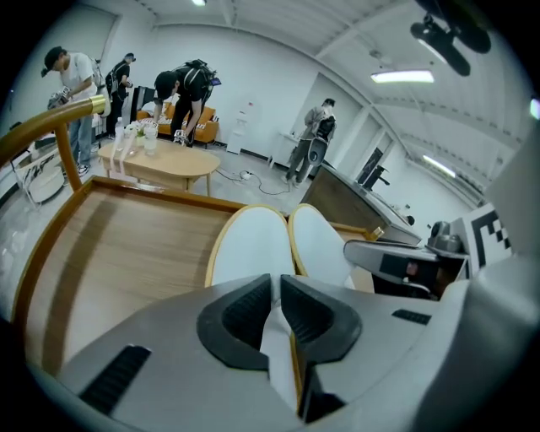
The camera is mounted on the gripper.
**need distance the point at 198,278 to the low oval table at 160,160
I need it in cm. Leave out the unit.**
87.2

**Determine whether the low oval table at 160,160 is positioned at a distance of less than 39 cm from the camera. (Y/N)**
N.

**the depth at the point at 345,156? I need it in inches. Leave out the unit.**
132.6

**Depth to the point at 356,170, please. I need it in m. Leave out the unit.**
3.639

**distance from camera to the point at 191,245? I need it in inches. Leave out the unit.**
5.4

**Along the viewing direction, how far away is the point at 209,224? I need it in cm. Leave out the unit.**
16.7

